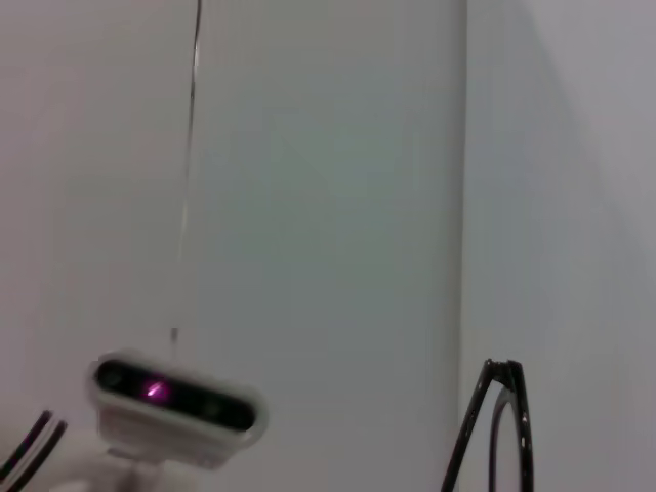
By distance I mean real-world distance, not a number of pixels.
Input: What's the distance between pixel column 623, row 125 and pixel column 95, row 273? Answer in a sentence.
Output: From pixel column 623, row 125 to pixel column 95, row 273 it is 58.0 centimeters.
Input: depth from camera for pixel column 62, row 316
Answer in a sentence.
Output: From the lens, pixel column 62, row 316 is about 70.0 centimeters away.
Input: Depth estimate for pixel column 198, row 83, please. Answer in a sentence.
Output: From the lens, pixel column 198, row 83 is about 77.5 centimeters away.
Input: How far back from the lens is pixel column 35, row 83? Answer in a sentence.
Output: Pixel column 35, row 83 lies at roughly 71.3 centimeters from the camera.
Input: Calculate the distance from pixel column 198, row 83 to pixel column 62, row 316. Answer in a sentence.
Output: As the crow flies, pixel column 198, row 83 to pixel column 62, row 316 is 32.1 centimeters.
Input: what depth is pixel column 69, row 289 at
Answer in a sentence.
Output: The distance between the lens and pixel column 69, row 289 is 70.5 centimeters.
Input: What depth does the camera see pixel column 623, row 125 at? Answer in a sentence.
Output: The depth at pixel column 623, row 125 is 59.8 centimeters.
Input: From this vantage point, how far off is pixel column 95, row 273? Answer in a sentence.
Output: The picture puts pixel column 95, row 273 at a depth of 71.5 centimeters.
